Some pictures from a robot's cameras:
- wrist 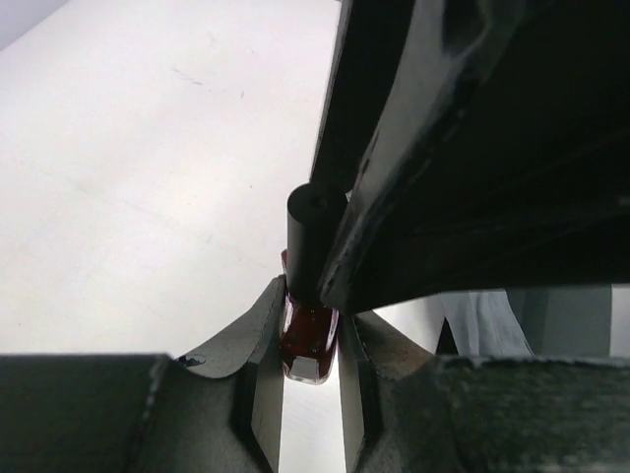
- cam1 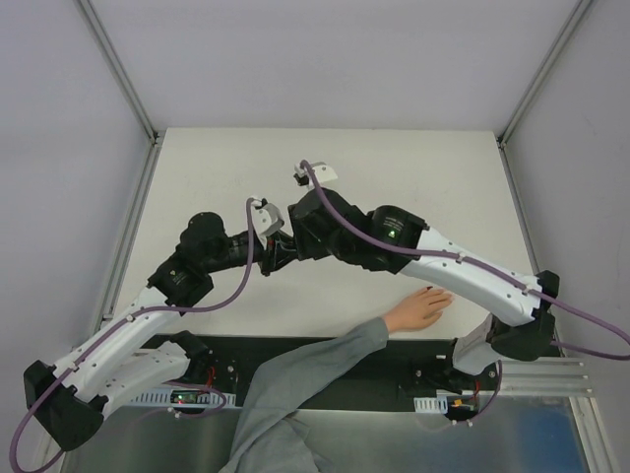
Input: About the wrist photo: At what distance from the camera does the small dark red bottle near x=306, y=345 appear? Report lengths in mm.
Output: Approx. 116mm.
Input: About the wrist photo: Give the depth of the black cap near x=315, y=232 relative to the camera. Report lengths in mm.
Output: Approx. 91mm.
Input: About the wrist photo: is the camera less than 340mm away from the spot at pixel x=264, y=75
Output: No.
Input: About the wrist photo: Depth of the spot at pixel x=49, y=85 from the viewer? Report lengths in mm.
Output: Approx. 527mm.
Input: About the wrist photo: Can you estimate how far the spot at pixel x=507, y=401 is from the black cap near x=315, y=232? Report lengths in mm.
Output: Approx. 63mm.
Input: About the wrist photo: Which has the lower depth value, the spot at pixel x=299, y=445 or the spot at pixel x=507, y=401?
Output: The spot at pixel x=507, y=401.
